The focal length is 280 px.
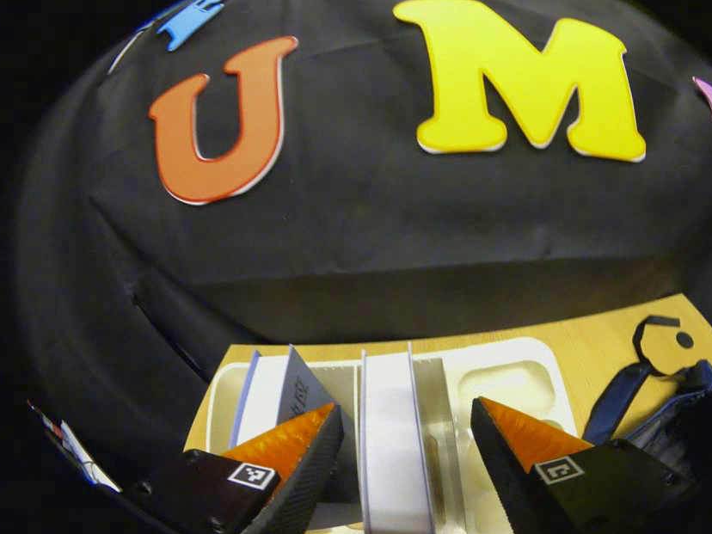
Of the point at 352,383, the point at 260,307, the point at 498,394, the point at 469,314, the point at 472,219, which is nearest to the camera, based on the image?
the point at 498,394

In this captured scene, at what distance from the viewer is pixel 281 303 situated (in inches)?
18.18

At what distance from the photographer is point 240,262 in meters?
0.43

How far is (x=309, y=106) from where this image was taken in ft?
0.99

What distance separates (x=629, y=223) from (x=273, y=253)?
0.56 meters

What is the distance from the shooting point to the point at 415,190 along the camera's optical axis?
0.34m

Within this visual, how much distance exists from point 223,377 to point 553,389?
1.077 feet

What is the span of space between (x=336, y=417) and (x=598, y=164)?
0.45 m

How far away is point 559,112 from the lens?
0.23 metres

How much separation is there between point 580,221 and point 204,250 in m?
0.61

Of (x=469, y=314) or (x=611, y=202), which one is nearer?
(x=611, y=202)

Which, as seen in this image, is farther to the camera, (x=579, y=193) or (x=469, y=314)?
(x=469, y=314)

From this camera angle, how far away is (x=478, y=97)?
0.843ft

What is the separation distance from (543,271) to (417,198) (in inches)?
8.92

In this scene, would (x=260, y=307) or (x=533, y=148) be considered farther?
(x=260, y=307)

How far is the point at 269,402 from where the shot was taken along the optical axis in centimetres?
15.1

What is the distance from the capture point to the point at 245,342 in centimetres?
56.2

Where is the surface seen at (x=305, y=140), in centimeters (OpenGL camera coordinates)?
(-7.6, 19.2, -32.8)

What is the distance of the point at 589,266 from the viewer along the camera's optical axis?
309 millimetres

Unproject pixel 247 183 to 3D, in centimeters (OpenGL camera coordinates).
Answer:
(-16.7, 14.0, -36.7)

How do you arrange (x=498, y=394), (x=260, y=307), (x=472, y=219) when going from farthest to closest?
(x=260, y=307)
(x=472, y=219)
(x=498, y=394)

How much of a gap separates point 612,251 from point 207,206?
2.145 feet

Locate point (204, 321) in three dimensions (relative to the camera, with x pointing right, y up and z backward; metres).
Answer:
(-0.367, -0.133, -0.562)
